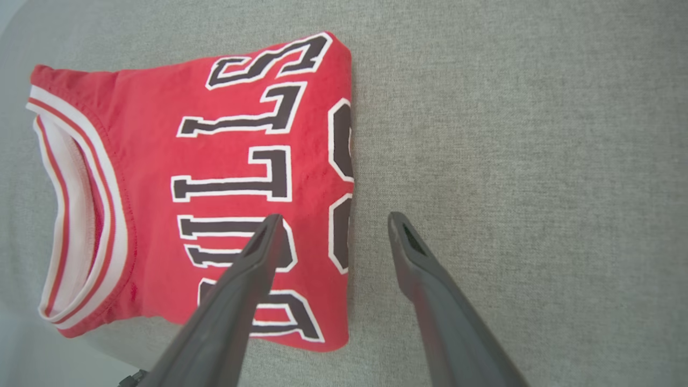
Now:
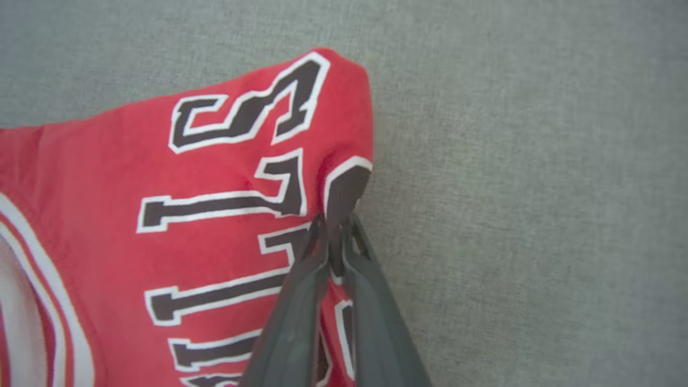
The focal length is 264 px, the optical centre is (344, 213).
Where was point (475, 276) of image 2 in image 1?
[435, 105]
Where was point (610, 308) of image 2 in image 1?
[565, 102]
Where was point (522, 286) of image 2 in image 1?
[478, 102]
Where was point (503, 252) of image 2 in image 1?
[456, 81]
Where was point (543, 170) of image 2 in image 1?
[477, 14]
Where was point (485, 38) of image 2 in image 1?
out of view
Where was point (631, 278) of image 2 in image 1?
[578, 73]
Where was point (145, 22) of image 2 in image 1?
[175, 13]
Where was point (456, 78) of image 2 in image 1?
out of view
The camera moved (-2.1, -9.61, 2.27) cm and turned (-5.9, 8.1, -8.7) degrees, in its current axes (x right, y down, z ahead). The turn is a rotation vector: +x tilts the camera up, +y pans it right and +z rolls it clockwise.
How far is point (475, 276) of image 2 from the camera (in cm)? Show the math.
In image 1: (435, 105)
Lens distortion: small
With the camera's turn undone = (435, 105) rotated by (5.9, -8.1, 8.7) degrees = (415, 90)
Disparity in y = 90 - 276 = -186 px
Pixels from centre = 90 - 213 = -123 px
Depth = (focal length * move down - pixels from centre * move ahead) / disparity = (264 * (-9.61) - (-123) * 2.27) / (-186) = (-2537.04 - (-279.21)) / (-186) = -2257.83 / (-186) = 12.1 cm
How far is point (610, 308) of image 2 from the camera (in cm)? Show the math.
In image 1: (565, 102)
Lens distortion: too large to triangulate
Depth by eye ≈ 11.4 cm
